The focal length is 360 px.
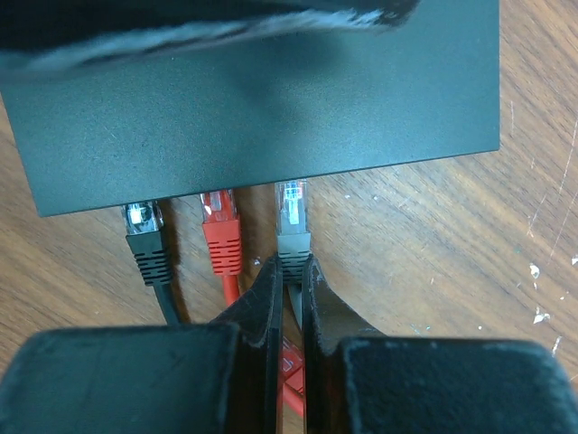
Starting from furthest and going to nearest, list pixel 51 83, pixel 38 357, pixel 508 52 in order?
pixel 508 52
pixel 51 83
pixel 38 357

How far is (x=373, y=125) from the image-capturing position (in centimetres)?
11.8

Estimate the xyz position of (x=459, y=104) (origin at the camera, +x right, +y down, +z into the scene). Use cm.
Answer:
(5.4, -3.9, 11.8)

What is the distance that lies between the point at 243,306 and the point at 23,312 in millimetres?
116

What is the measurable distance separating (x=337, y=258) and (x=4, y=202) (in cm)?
13.6

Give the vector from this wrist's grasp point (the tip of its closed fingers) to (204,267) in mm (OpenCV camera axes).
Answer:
(-37, 1, 1)

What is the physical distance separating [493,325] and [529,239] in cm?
4.4

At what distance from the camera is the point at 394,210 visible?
5.94 inches

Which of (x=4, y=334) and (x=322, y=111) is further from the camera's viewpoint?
(x=4, y=334)

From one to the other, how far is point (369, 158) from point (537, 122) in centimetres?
8.4

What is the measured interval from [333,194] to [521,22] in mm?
100

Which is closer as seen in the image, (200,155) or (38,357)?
(38,357)

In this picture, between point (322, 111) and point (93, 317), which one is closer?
point (322, 111)

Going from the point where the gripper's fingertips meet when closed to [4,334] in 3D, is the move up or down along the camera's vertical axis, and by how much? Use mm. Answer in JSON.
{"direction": "down", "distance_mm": 30}

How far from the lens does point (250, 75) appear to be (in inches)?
4.37

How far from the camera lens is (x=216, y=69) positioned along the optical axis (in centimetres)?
11.0

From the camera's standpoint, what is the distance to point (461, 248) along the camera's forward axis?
0.157 m

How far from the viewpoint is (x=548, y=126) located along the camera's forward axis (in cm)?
14.8

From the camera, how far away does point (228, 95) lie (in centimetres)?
11.2

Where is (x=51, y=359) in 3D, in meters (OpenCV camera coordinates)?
(-0.022, 0.012, 0.032)

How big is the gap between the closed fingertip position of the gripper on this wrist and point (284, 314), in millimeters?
23

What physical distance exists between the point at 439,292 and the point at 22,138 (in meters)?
0.170

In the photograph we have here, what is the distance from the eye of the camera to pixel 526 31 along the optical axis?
0.139 meters

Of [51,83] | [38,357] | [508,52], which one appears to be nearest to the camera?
[38,357]

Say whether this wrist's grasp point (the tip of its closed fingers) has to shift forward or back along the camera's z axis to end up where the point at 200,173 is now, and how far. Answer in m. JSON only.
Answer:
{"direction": "back", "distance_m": 0.033}

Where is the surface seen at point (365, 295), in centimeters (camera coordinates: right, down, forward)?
(3.1, 3.2, 15.9)

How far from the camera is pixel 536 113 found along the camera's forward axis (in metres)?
0.146
